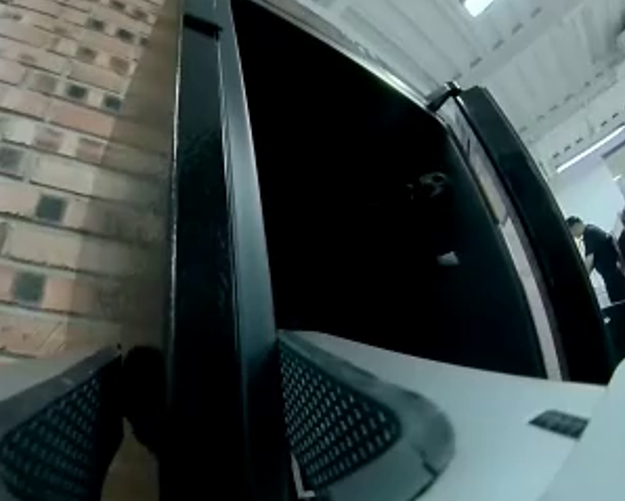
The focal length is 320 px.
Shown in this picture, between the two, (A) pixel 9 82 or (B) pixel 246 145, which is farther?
(A) pixel 9 82

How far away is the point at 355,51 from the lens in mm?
264

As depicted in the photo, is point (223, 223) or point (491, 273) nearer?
point (223, 223)

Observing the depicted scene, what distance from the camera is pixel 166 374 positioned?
0.303 ft

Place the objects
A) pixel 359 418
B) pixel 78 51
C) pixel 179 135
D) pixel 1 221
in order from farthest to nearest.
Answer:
pixel 78 51, pixel 1 221, pixel 179 135, pixel 359 418

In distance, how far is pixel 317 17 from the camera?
4.855 ft

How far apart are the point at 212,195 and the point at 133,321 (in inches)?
2.36

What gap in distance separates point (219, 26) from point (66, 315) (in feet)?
1.251

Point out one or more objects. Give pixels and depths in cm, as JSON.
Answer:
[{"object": "black fridge door", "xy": [214, 191], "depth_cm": 11.1}]

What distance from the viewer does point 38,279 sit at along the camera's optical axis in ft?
1.001

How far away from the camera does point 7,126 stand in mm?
299

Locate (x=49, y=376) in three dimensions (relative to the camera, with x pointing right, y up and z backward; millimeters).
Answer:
(-73, -42, -72)

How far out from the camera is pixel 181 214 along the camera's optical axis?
0.335 feet

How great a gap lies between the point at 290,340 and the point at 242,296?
0.074ft

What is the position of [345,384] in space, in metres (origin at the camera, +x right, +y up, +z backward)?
(0.010, -0.035, -0.087)

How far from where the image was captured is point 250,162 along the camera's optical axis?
12.3 centimetres

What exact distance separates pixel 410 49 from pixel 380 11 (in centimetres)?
47.5

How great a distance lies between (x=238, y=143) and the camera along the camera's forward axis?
0.396 feet
